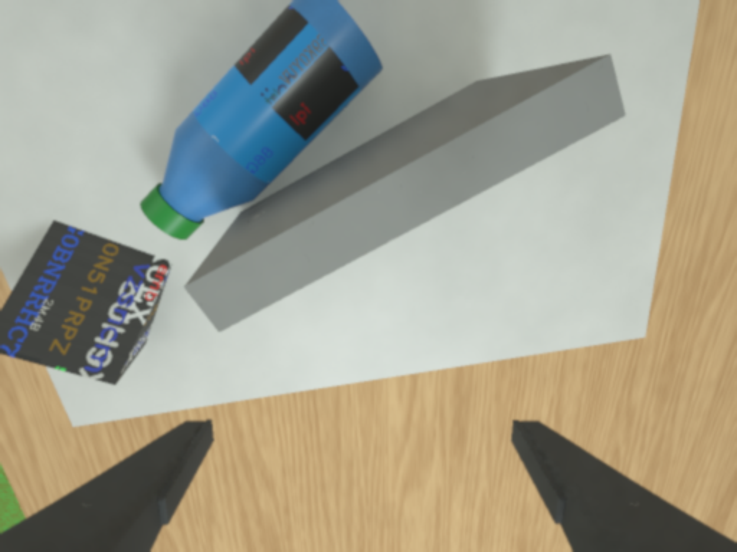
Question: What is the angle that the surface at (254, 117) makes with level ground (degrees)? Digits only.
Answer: 2

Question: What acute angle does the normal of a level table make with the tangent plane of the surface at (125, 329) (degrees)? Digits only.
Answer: 53

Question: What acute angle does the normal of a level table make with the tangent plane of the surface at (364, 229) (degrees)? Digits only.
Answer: 90

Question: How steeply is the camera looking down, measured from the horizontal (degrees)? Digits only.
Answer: 68

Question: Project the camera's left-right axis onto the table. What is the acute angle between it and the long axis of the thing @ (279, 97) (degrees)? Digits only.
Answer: 43

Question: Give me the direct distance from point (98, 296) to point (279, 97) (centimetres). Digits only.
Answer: 15.9

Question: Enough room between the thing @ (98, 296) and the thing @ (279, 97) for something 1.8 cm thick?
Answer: yes

